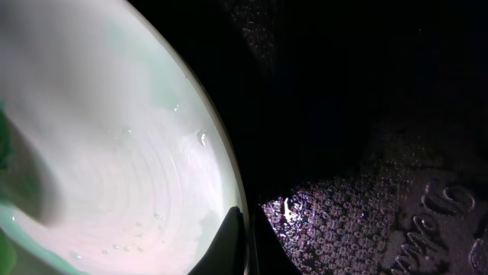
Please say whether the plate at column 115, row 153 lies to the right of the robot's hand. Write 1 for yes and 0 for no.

0

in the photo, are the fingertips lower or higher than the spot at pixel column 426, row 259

In the photo, the fingertips appear higher than the spot at pixel column 426, row 259.

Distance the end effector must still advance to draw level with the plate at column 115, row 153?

Something like 27 millimetres.

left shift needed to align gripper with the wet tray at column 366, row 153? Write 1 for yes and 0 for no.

0

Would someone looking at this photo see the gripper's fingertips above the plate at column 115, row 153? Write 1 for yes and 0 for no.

0.

